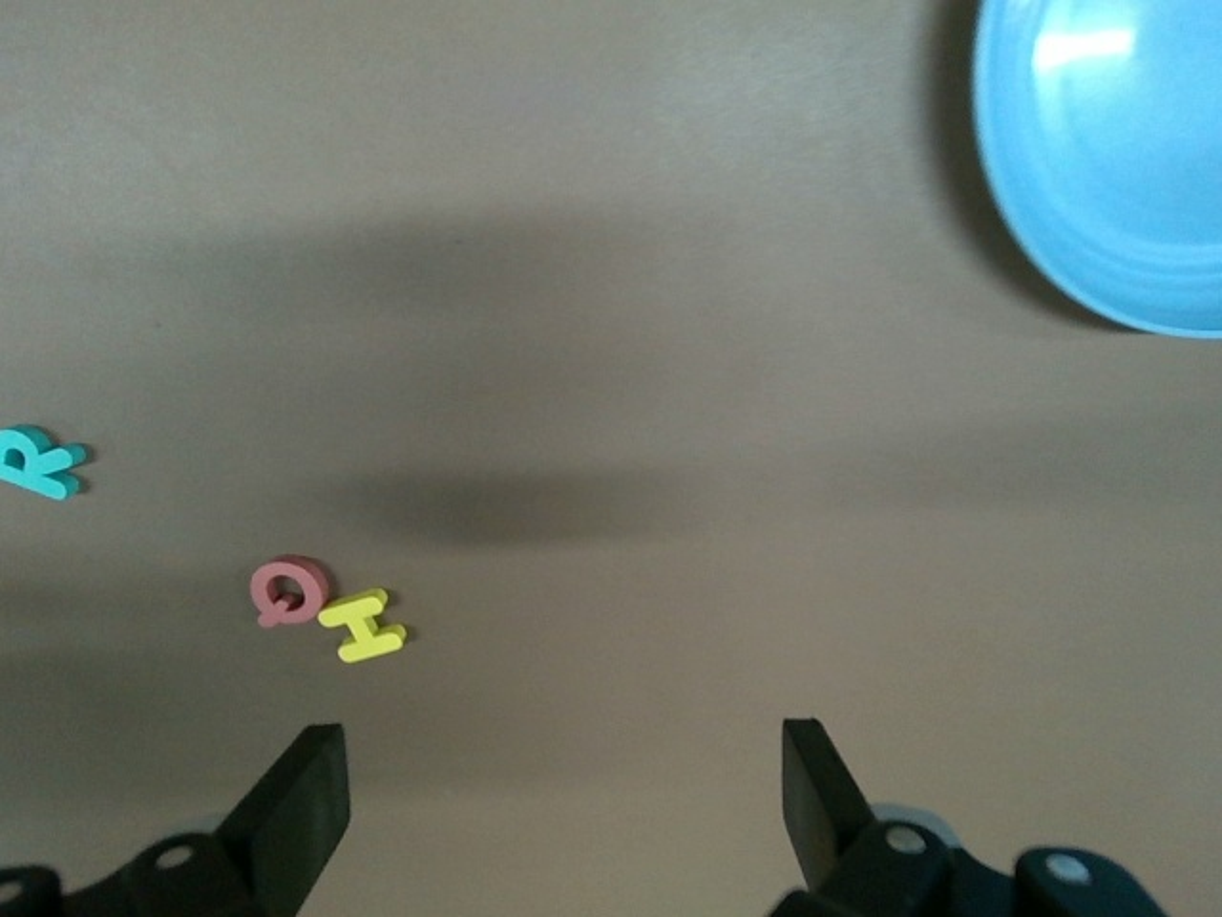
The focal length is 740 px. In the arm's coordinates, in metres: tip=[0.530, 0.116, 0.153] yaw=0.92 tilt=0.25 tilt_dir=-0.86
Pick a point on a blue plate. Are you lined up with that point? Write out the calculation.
Blue plate: pixel (1117, 153)
Going straight down, the gripper lands at: (604, 469)
Error right in the picture ≈ 0.182 m
Error up in the picture ≈ 0.121 m
Picture right, in the arm's axes = (cos(yaw), sin(yaw)) = (cos(0.92), sin(0.92)) = (0.606, 0.796)
Picture up, in the arm's axes = (-sin(yaw), cos(yaw)) = (-0.796, 0.606)
Move = error right × picture right + error up × picture up = 0.182 × (0.606, 0.796) + 0.121 × (-0.796, 0.606) = (0.014, 0.218) m
Target = tip + move = (0.530, 0.116) + (0.014, 0.218) = (0.544, 0.334) m
Length of the move = √(0.014² + 0.218²) = 0.218 m
Lined up (within 0.02 m)? 0.218 ≥ 0.02, so no
